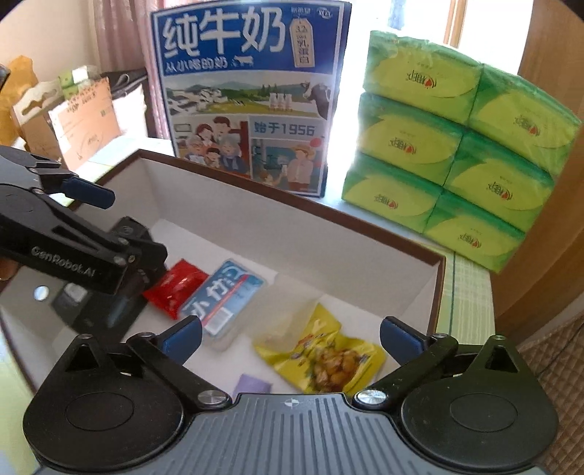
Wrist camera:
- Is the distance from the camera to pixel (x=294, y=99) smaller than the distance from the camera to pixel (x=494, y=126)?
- Nope
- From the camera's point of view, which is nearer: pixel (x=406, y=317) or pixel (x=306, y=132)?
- I'd say pixel (x=406, y=317).
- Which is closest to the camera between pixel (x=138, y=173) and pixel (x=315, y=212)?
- Pixel (x=315, y=212) is closest.
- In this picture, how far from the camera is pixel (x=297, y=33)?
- It's about 0.219 m away.
